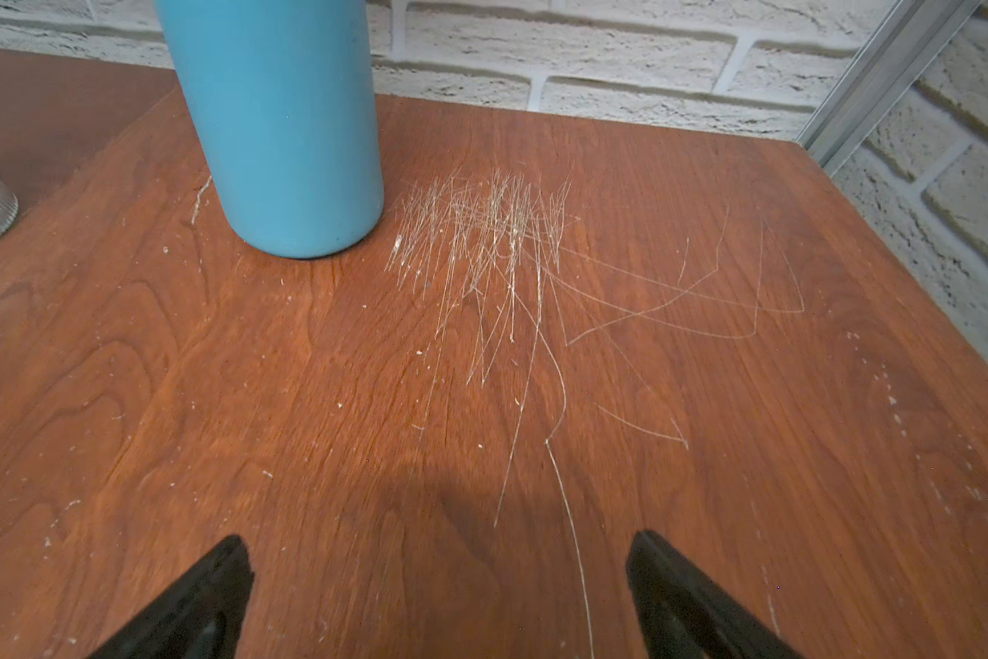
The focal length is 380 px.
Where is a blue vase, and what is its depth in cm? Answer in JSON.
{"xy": [272, 60], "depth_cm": 15.7}
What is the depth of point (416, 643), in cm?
13.4
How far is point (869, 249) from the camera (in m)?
0.276
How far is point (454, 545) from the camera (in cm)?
15.2
